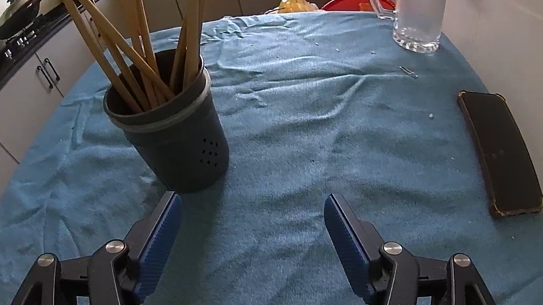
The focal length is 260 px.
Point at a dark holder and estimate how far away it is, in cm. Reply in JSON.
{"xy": [178, 138], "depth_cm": 17.5}
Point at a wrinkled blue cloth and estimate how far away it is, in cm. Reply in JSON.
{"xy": [318, 108], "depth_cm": 26.8}
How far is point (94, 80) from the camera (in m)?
0.422
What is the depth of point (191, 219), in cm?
20.6
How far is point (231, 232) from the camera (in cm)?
19.2
